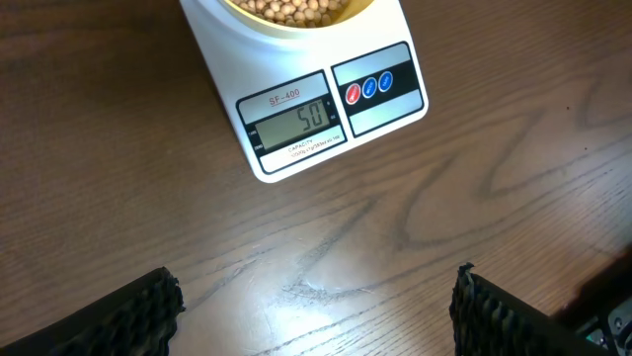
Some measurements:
Q: how far the scale near (321, 88) from gripper fingers
A: about 6.6 inches
